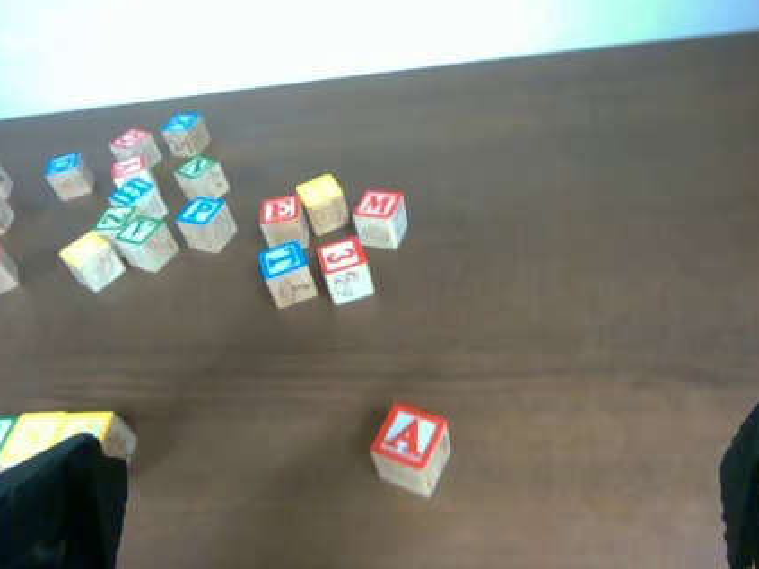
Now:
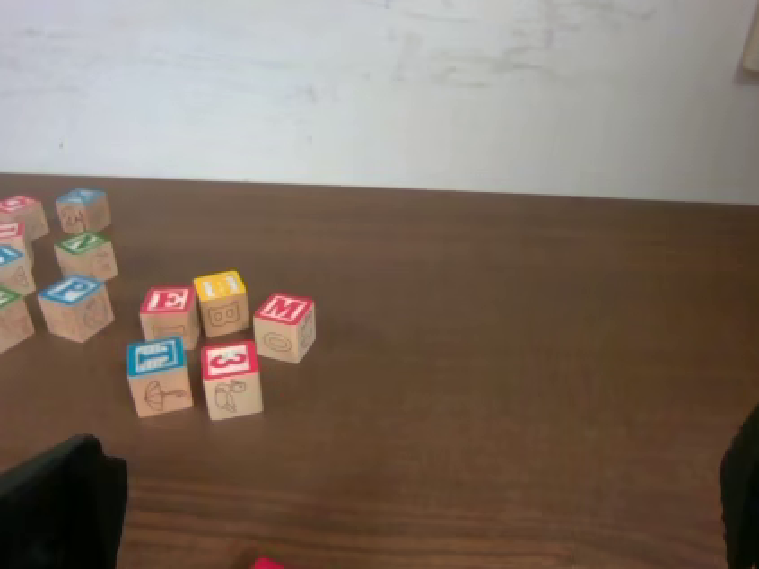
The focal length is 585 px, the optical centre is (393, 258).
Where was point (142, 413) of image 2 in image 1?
[280, 305]
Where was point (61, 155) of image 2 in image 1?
[153, 82]
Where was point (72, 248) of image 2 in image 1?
[189, 173]
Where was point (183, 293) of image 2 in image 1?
[291, 201]
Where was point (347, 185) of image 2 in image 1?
[414, 68]
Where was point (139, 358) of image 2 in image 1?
[269, 262]
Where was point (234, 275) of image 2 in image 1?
[329, 179]
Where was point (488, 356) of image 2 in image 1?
[563, 222]
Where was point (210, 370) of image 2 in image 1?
[328, 266]
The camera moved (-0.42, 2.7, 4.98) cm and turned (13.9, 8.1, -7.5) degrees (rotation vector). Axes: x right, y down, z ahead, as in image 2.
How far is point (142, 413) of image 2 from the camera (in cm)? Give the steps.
In image 1: (280, 305)
Lens distortion: small
Corrected for the turn = (280, 305) rotated by (-13.9, -8.1, 7.5) degrees = (168, 436)
Disparity in x = 168 − 142 = 26 px
Pixels from centre = 168 − 393 = -225 px
Depth = (focal length × move right − pixels from centre × move ahead) ÷ disparity = (585 × (-0.42) − (-225) × 4.98) ÷ 26 = (-245.7 − (-1120.5)) ÷ 26 = 874.8 ÷ 26 = 33.6 cm
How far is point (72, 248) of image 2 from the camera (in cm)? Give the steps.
In image 1: (189, 173)
Lens distortion: small
Corrected for the turn = (189, 173) rotated by (-13.9, -8.1, 7.5) degrees = (98, 282)
Disparity in y = 282 − 248 = 34 px
Pixels from centre = 282 − 258 = 24 px
Depth = (focal length × move down − pixels from centre × move ahead) ÷ disparity = (585 × 2.7 − 24 × 4.98) ÷ 34 = (1579.5 − 119.52) ÷ 34 = 1459.98 ÷ 34 = 42.9 cm
